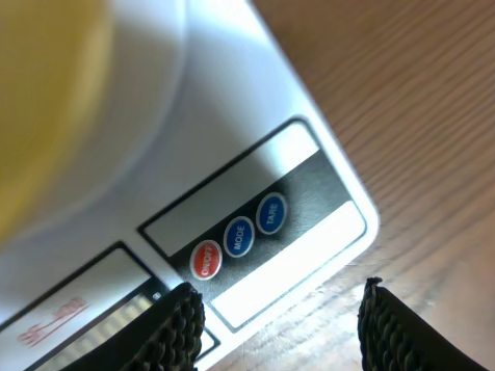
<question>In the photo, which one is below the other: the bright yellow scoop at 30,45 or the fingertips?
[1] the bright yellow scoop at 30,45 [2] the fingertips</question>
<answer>2</answer>
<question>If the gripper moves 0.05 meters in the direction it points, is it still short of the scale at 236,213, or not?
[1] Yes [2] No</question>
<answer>2</answer>
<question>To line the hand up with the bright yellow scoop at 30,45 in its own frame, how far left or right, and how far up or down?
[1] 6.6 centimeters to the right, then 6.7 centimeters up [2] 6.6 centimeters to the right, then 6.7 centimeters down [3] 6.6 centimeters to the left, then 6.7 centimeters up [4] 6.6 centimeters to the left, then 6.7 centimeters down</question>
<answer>3</answer>
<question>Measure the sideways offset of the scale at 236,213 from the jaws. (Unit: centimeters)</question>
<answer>1.6 centimeters to the left</answer>
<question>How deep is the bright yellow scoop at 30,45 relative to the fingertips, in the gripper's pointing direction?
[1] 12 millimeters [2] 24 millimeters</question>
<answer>2</answer>
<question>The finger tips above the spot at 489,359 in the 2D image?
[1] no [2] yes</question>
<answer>2</answer>
